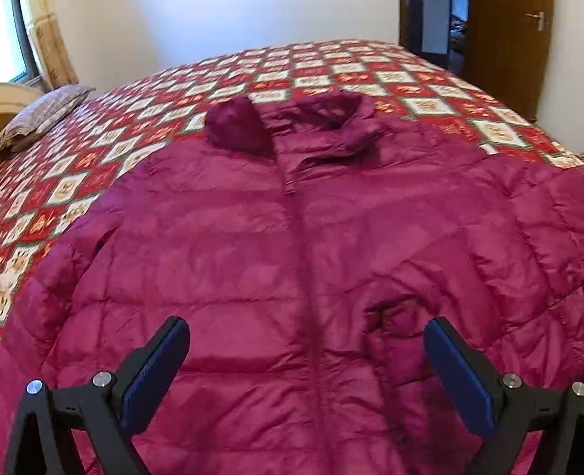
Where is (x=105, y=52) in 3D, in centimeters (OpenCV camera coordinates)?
(-147.5, -143.2, 149.0)

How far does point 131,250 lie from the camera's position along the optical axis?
0.204 meters

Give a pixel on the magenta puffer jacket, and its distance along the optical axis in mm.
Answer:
(303,251), 209 mm

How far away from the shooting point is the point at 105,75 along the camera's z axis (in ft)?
5.356

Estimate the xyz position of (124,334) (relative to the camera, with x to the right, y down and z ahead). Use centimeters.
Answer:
(-11.0, 6.3, 15.4)

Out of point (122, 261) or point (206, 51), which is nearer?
point (122, 261)

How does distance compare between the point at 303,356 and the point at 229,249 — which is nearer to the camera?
the point at 303,356

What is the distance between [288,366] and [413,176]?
18.7 cm

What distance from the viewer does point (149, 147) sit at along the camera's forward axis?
0.417 meters

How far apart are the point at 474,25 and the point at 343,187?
9.076 ft

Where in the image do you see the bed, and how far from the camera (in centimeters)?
(395, 76), 55.0 centimeters

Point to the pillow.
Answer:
[41,115]

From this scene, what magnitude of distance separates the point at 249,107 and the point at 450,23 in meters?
4.458

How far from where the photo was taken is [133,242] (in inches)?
8.26

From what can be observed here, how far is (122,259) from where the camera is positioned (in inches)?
7.71

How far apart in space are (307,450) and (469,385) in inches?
3.60

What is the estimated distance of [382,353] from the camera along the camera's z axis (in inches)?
5.67

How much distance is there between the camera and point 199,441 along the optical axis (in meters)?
0.117

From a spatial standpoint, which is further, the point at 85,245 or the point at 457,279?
the point at 85,245

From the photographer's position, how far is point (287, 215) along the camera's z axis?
0.243 m
